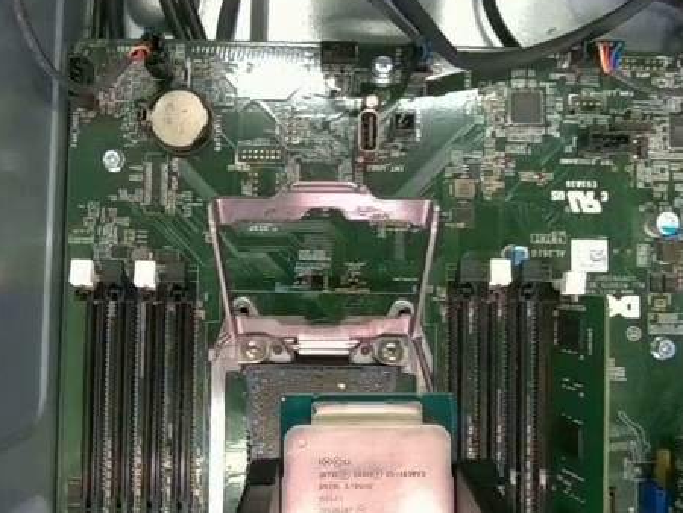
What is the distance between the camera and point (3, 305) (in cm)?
17.3

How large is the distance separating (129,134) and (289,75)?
2.37 inches

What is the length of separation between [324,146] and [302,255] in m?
0.04

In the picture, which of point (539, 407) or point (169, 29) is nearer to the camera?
point (539, 407)

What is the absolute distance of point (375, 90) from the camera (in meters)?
0.21

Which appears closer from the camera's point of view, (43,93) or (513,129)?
(43,93)

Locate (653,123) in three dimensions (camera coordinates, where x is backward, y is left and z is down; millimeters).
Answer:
(-216, -112, -48)

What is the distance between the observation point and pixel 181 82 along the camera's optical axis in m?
0.21

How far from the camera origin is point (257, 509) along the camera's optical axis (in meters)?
0.13

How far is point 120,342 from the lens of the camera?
0.20 metres

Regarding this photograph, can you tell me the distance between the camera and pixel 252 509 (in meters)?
0.13

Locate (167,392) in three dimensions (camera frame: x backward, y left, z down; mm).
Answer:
(-205, 59, 46)

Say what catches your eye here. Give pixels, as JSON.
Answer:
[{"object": "cpu cover", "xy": [324, 205]}]

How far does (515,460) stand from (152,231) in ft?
0.49

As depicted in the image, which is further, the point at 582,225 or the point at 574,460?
the point at 582,225

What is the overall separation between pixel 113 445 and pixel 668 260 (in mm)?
203

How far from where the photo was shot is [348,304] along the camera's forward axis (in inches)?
8.28

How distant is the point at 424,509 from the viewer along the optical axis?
153 millimetres
